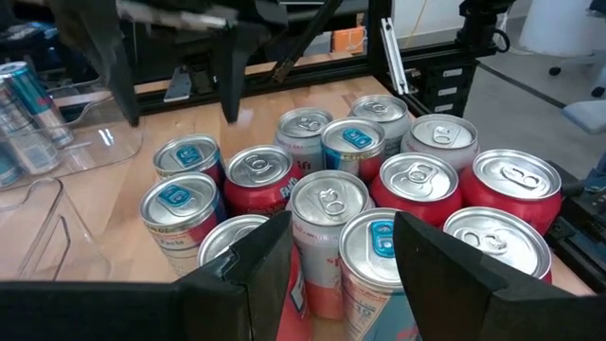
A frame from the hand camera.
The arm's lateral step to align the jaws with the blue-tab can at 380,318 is 30 mm right.
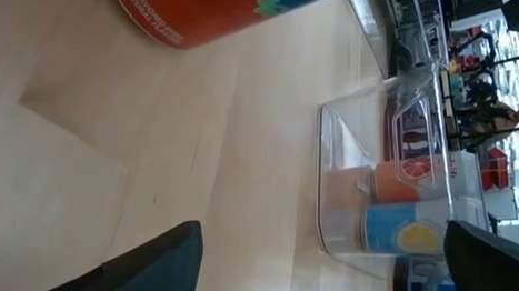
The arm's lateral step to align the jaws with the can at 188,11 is 53 mm left.
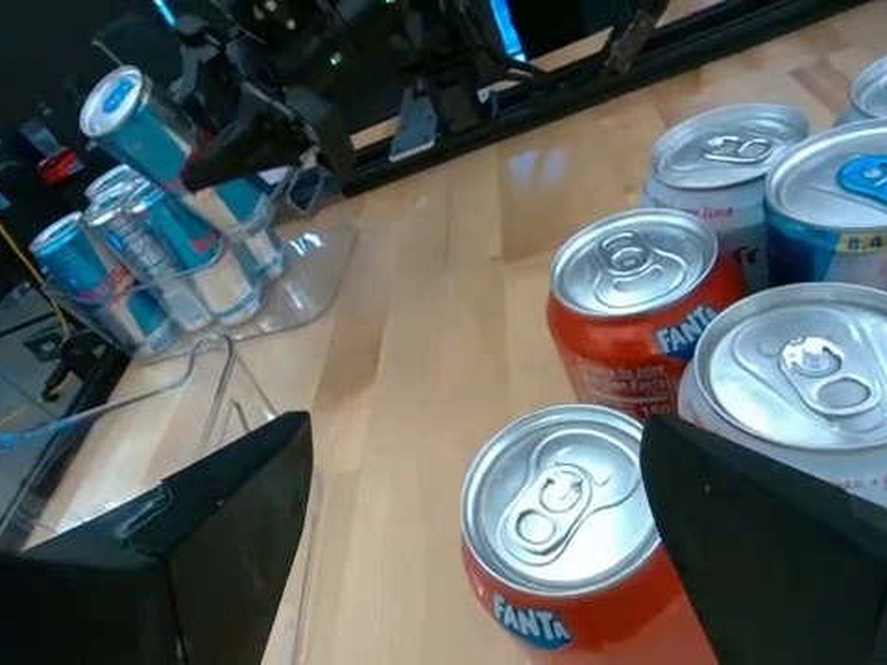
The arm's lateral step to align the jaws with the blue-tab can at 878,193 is 118 mm right.
